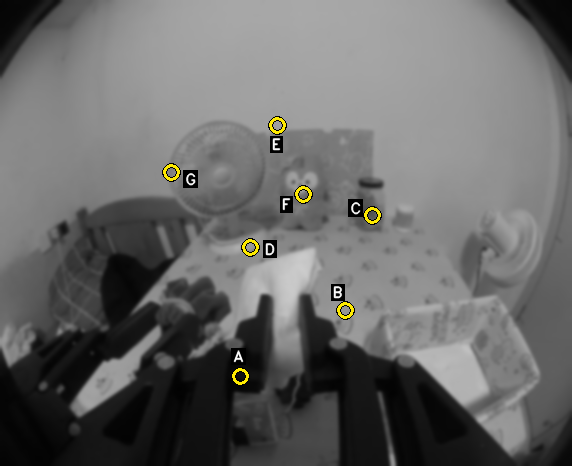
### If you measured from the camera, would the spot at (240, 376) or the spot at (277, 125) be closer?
spot at (240, 376)

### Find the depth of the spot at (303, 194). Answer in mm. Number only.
587

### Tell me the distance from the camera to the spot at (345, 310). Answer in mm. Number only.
353

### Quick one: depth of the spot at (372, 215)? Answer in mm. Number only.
569

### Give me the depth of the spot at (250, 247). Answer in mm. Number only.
557

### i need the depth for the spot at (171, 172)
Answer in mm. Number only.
385

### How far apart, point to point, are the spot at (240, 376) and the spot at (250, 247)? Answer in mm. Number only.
498

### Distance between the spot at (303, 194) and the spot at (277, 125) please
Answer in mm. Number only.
231

